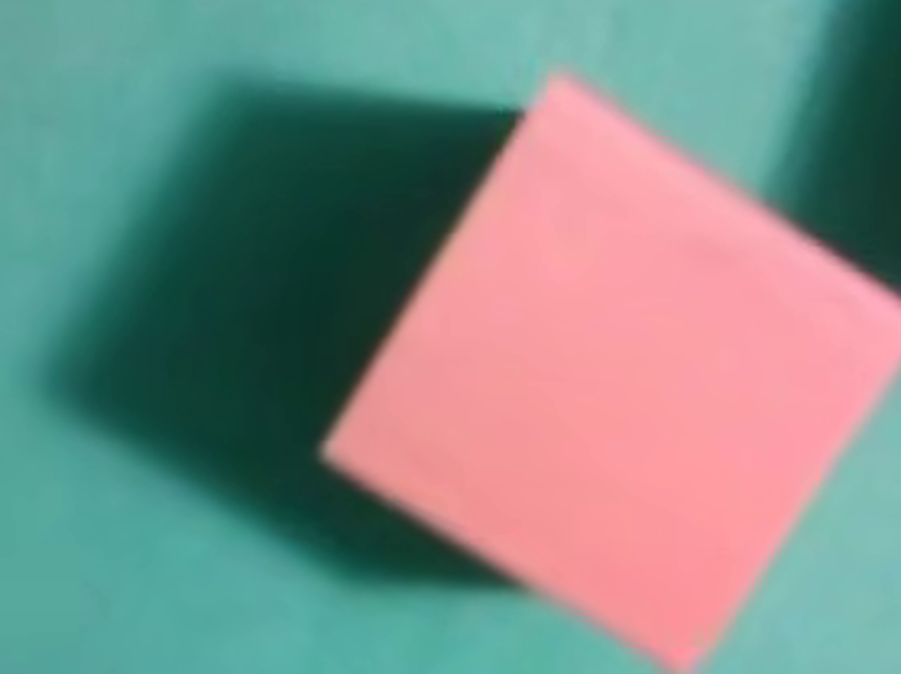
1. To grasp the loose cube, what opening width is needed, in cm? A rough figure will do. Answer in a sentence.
It's about 3 centimetres across.
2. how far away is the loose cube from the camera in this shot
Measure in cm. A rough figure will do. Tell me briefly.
11 centimetres, roughly.
